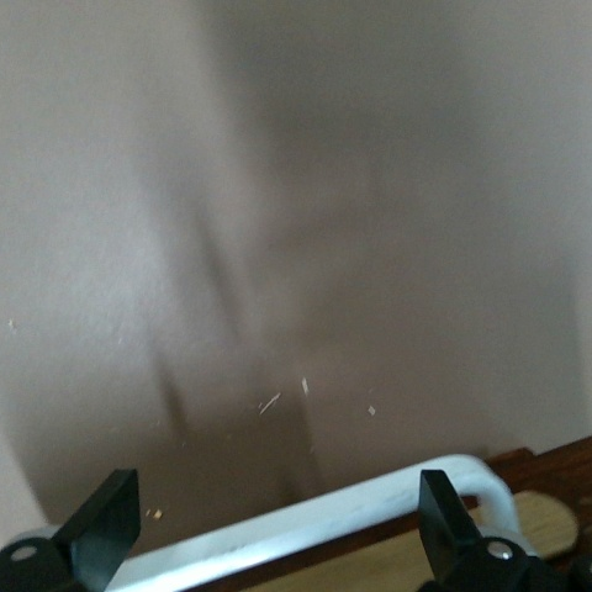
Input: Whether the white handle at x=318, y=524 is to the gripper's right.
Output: yes
